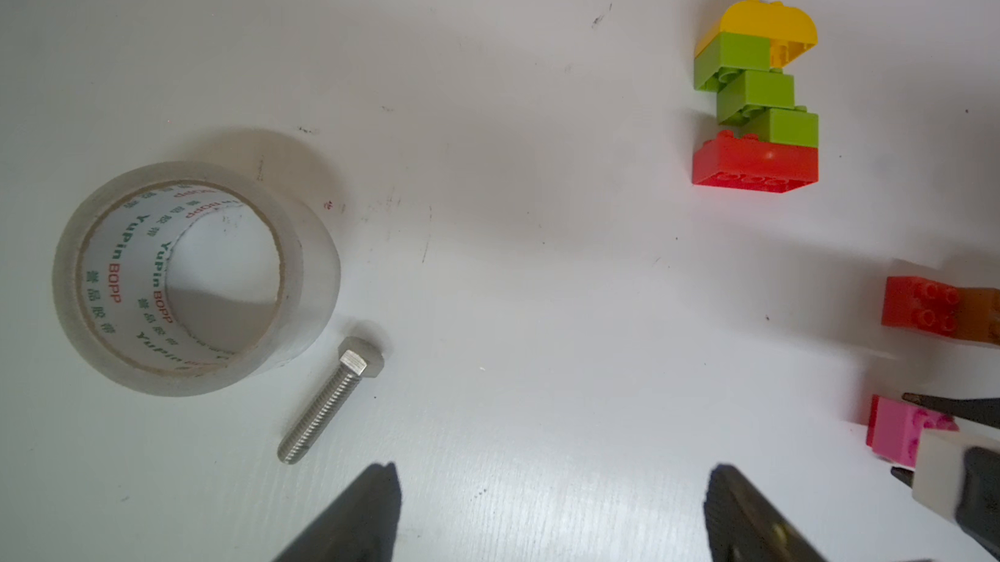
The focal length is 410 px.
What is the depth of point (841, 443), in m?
0.266
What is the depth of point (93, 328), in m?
0.170
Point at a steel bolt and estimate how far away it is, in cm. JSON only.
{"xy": [361, 360], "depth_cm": 20.5}
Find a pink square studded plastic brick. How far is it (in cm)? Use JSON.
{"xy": [898, 421], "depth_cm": 24.8}
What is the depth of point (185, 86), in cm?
22.1
